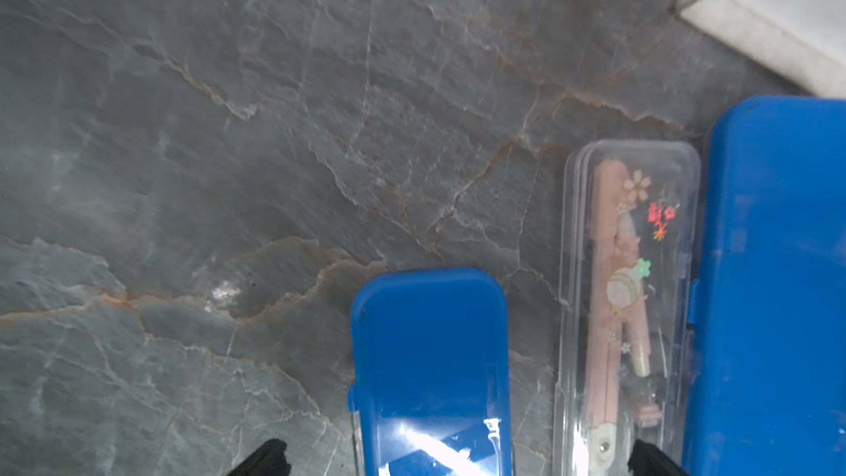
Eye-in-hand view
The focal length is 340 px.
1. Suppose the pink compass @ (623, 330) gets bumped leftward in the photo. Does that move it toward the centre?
yes
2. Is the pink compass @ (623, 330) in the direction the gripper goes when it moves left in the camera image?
no
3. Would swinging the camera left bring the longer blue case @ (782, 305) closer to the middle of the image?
no
